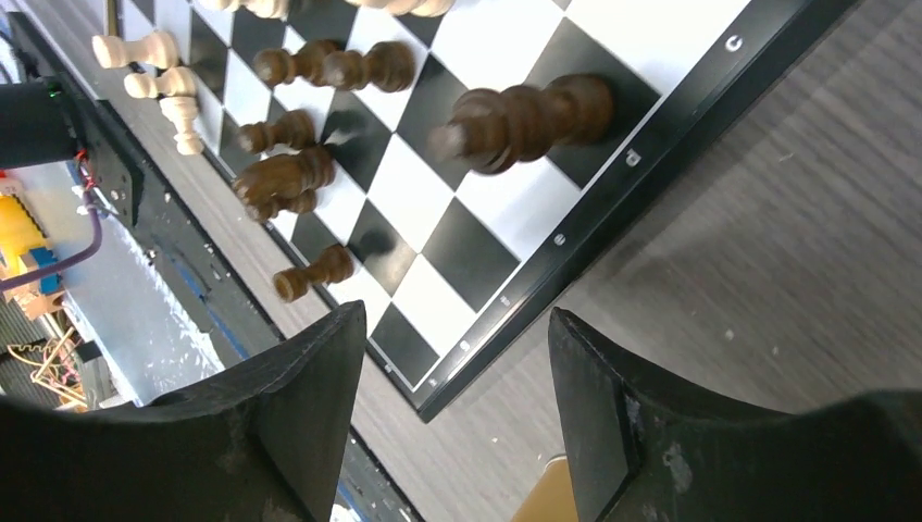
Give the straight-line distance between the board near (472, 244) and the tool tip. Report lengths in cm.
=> 2.9 cm
